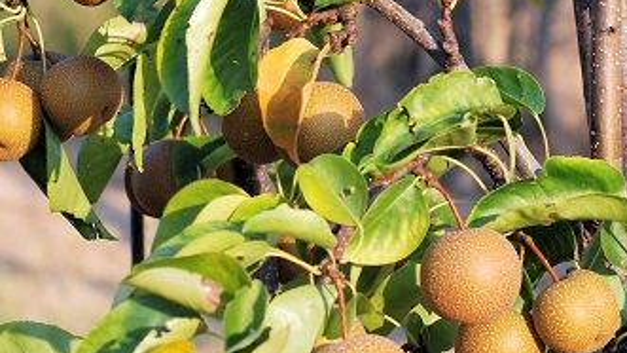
- Tell me the distance between the camera and the point at (239, 333). Answer in meters.
- The point at (239, 333) appears at a camera distance of 1.59m.
- Compute the depth of the green leaf seen at (557, 198) in camera coordinates. Answer in meters.
- The estimated depth of the green leaf seen at (557, 198) from the camera is 1.81m.
- Estimate how far from the lens the point at (294, 8) is. Answer in meters.
- The camera sees the point at (294, 8) at a depth of 1.89m.
- What distance separates the point at (114, 46) from the camera? Answer in meters.
- The photo places the point at (114, 46) at a depth of 2.04m.
- depth of the point at (247, 76)
Answer in meters.
- The distance from the camera to the point at (247, 76) is 1.83m.
- Could you tell me how far apart the green leaf seen at (557, 198) and the point at (239, 333) really are? Answer in meters.
- Between the green leaf seen at (557, 198) and the point at (239, 333), the distance is 0.30m.
- The point at (114, 46) and the point at (247, 76): distance? Answer in meters.
- Going straight from the point at (114, 46) to the point at (247, 76) covers 0.24m.
